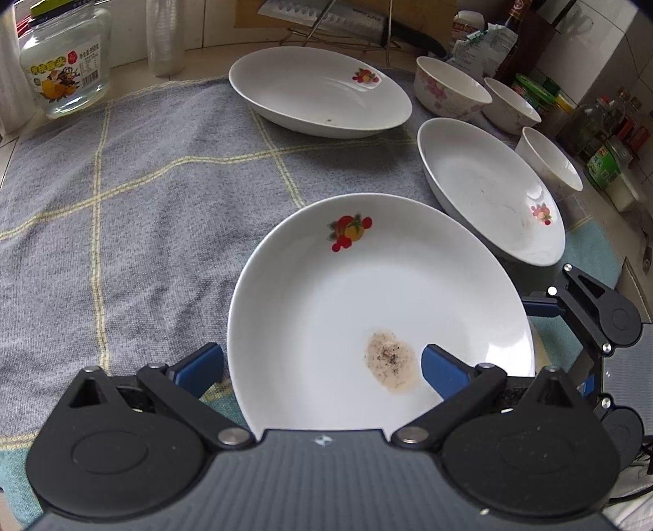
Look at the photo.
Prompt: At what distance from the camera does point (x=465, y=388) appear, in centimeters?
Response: 7.8 centimeters.

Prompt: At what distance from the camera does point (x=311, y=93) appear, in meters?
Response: 0.280 meters.

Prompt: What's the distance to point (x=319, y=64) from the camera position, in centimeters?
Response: 29.6 centimeters.

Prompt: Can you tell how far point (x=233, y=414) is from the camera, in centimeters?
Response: 13.7 centimeters.

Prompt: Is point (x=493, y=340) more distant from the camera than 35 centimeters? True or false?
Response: False.

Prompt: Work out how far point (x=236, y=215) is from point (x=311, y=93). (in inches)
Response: 7.1 inches.

